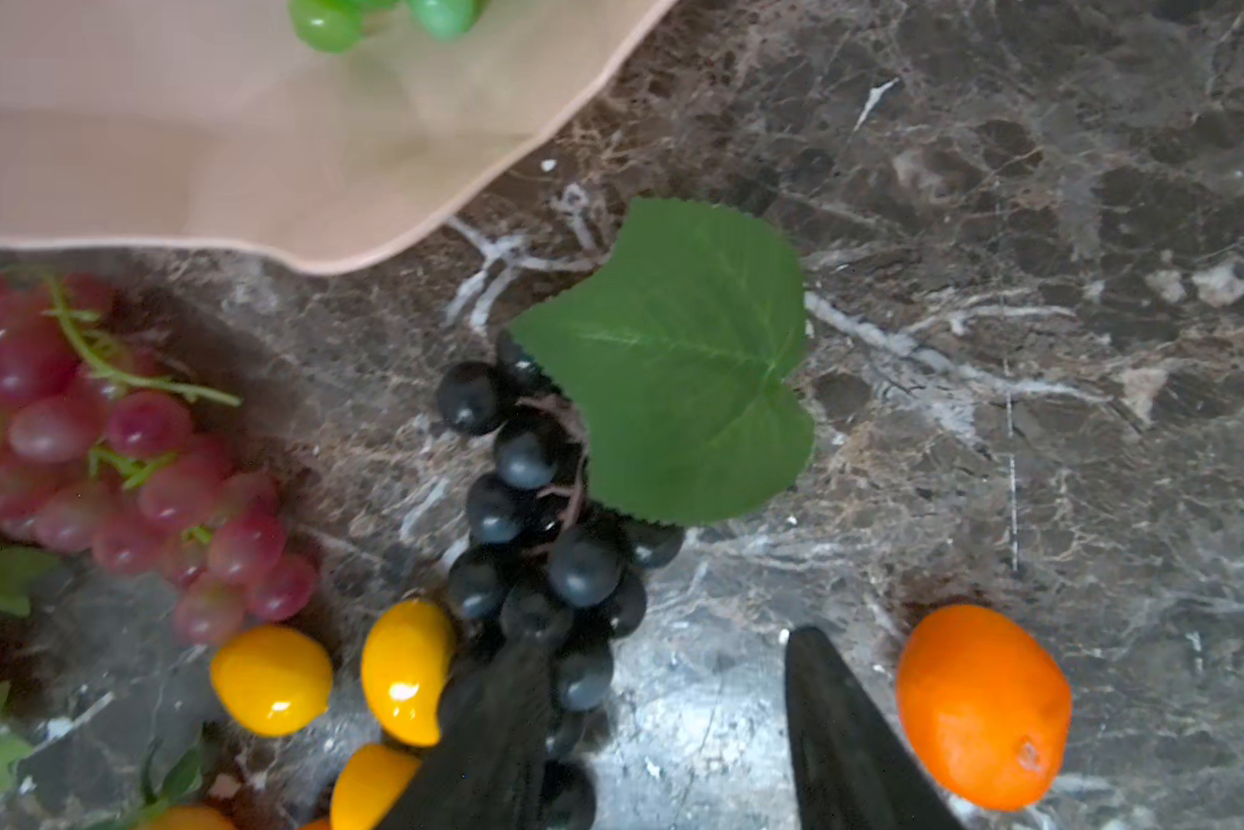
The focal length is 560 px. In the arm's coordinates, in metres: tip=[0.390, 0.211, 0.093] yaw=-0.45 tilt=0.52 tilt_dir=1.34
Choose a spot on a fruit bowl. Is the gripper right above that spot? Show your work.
Fruit bowl: at (128, 106)
Where the gripper would land: (686, 556)
Offset right in the picture: about -0.150 m
Offset up in the picture: about 0.112 m
Picture right, in the arm's axes = (cos(yaw), sin(yaw)) = (cos(-0.45), sin(-0.45)) = (0.900, -0.435)
Picture up, in the arm's axes = (-sin(yaw), cos(yaw)) = (0.435, 0.900)
Move = offset right * picture right + offset up * picture up = -0.150 * (0.900, -0.435) + 0.112 * (0.435, 0.900) = (-0.086, 0.166) m
New position = tip + move = (0.390, 0.211) + (-0.086, 0.166) = (0.304, 0.377) m
Distance to move = sqrt((-0.086)^2 + 0.166^2) = 0.187 m
Lined up (within 0.02 m)? 0.187 >= 0.02, so no
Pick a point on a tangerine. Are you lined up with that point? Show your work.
Tangerine: at (981, 704)
Where the gripper would land: (686, 556)
Offset right in the picture: about 0.072 m
Offset up in the picture: about -0.033 m
Picture right, in the arm's axes = (cos(yaw), sin(yaw)) = (cos(-0.45), sin(-0.45)) = (0.900, -0.435)
Picture up, in the arm's axes = (-sin(yaw), cos(yaw)) = (0.435, 0.900)
Move = offset right * picture right + offset up * picture up = 0.072 * (0.900, -0.435) + (-0.033) * (0.435, 0.900) = (0.050, -0.061) m
New position = tip + move = (0.390, 0.211) + (0.050, -0.061) = (0.440, 0.150) m
Distance to move = sqrt(0.050^2 + (-0.061)^2) = 0.079 m
Lined up (within 0.02 m)? 0.079 >= 0.02, so no
